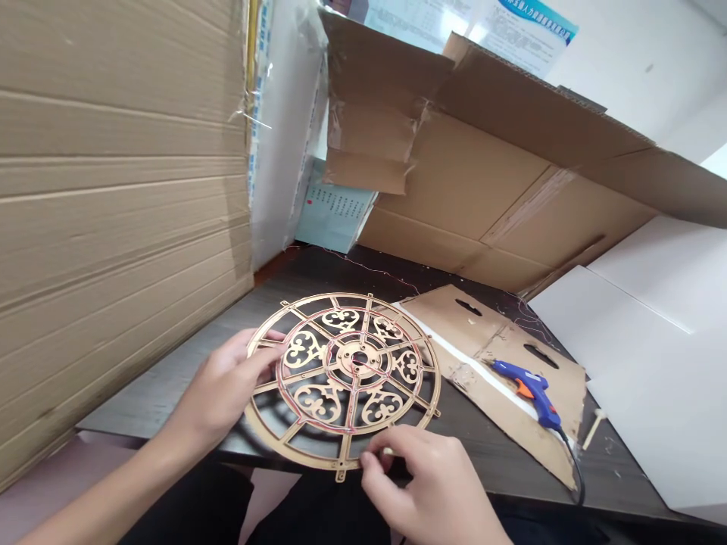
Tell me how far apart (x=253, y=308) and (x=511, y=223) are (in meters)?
0.628

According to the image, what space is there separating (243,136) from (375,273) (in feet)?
1.362

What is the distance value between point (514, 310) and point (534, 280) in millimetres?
160

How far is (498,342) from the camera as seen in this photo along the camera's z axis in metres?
0.481

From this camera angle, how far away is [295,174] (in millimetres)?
467

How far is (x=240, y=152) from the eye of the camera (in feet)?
0.959

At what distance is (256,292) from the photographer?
0.445m

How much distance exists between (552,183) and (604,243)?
0.955ft

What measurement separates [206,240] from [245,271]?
0.390 ft

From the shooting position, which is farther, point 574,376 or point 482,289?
point 482,289

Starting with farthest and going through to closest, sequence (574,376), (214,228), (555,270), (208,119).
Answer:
(555,270) → (574,376) → (214,228) → (208,119)

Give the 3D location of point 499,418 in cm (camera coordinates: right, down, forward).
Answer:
(19.8, 28.2, 32.1)

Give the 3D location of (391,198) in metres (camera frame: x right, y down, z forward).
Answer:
(0.073, -0.248, 0.607)

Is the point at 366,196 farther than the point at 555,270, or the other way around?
the point at 555,270

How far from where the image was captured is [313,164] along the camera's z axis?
1.691 feet

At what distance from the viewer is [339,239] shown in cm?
64.2

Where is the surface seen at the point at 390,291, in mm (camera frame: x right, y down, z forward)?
(66, 58, 549)

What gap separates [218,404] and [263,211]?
1.099ft

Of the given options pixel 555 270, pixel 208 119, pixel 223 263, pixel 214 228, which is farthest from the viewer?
pixel 555 270

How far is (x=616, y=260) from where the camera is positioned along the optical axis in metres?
0.533

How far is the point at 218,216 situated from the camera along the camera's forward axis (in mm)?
306

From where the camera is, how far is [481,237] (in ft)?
2.067
